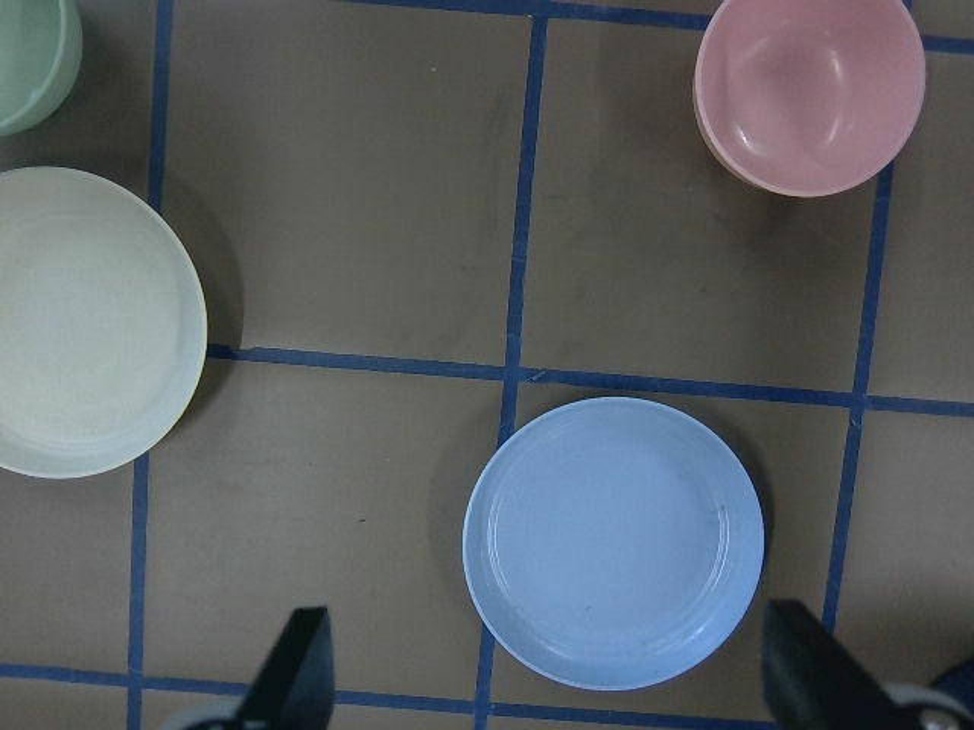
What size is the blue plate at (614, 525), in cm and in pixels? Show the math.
Actual span: about 20.2 cm
Edge pixels: (463, 543), (763, 543)
Span in pixels = 763 - 463 = 300 px
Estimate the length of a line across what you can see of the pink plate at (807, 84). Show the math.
Actual span: about 13.6 cm
Edge pixels: (694, 98), (921, 98)
Span in pixels = 921 - 694 = 227 px
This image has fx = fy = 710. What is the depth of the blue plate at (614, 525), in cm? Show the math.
Distance from the camera = focal length * actual span / span in pixels = 710 * 20.2 / 300 = 47.8 cm
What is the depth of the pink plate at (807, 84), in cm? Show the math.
Distance from the camera = focal length * actual span / span in pixels = 710 * 13.6 / 227 = 42.5 cm
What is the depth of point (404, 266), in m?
0.481
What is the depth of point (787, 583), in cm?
50.1
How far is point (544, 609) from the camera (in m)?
0.496
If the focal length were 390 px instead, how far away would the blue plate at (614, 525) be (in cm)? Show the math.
Distance from the camera = focal length * actual span / span in pixels = 390 * 20.2 / 300 = 26.3 cm
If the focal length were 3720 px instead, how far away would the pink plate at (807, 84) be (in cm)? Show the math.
Distance from the camera = focal length * actual span / span in pixels = 3720 * 13.6 / 227 = 222.9 cm
